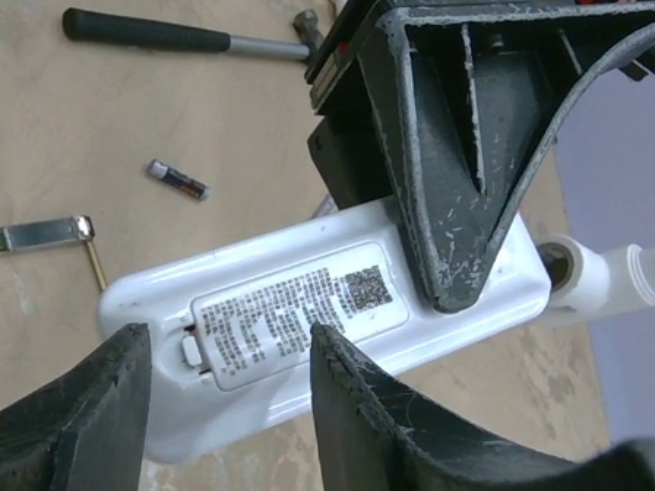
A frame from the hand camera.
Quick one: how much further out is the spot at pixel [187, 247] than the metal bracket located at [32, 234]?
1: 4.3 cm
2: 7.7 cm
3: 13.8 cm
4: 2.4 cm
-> 2
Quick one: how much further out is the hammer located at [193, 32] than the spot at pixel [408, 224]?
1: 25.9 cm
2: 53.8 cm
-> 1
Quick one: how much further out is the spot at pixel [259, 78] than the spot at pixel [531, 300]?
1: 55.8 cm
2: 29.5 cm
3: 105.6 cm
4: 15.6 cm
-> 2
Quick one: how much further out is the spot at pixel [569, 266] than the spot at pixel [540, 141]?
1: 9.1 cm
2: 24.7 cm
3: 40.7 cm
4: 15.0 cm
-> 4
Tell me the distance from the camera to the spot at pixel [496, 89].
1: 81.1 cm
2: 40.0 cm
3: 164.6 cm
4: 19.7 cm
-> 4
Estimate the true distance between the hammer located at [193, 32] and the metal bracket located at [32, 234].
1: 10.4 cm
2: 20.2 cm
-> 2
